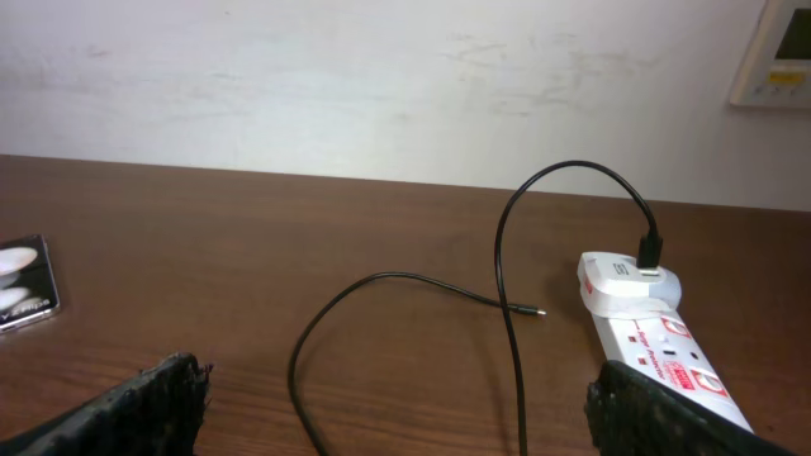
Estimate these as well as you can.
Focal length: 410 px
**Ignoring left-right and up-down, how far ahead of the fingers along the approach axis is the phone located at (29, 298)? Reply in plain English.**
The approach-axis offset between the TCP and the phone located at (29, 298) is 9.3 in.

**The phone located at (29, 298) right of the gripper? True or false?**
False

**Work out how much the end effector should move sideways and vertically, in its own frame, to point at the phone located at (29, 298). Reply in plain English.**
The alignment correction needed for the phone located at (29, 298) in gripper coordinates is 13.4 in to the left and 5.6 in down.

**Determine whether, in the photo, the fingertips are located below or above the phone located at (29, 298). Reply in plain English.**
In the photo, the fingertips are below the phone located at (29, 298).

